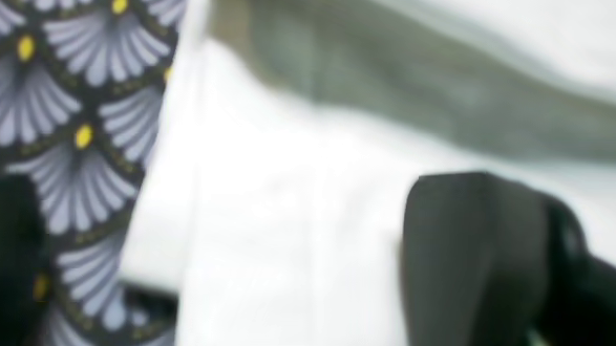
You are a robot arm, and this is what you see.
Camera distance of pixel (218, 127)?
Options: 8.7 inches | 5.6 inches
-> 5.6 inches
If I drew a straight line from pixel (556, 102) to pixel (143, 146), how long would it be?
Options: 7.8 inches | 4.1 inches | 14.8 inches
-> 4.1 inches
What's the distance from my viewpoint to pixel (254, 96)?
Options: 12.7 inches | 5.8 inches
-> 5.8 inches
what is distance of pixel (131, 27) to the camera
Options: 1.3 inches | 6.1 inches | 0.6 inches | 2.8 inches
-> 6.1 inches
